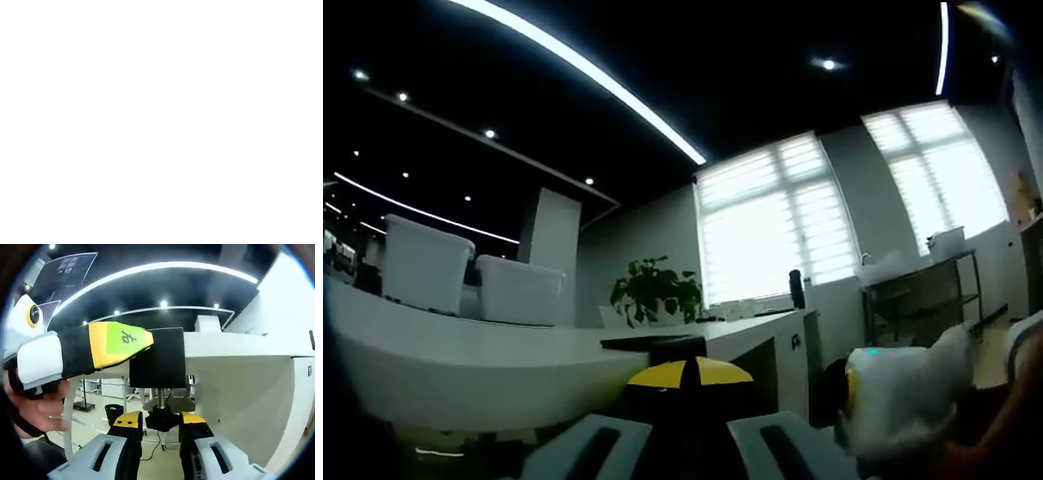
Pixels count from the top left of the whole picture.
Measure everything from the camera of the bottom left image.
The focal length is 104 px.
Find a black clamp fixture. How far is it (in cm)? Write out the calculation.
Pixel: (157, 365)
Endpoints: (130, 380), (185, 379)
Size in pixels = √((185 − 130)² + (380 − 379)²) = 55 px
Physical size ≈ 4.9 cm
Depth = focal length × physical size ÷ size in pixels = 104 × 4.9 ÷ 55 = 9.3 cm
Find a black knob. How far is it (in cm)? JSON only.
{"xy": [160, 418], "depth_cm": 9.0}
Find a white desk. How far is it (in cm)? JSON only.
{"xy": [232, 347], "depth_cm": 8.5}
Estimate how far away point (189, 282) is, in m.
2.10
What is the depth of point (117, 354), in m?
0.06
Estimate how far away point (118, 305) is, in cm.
275.3
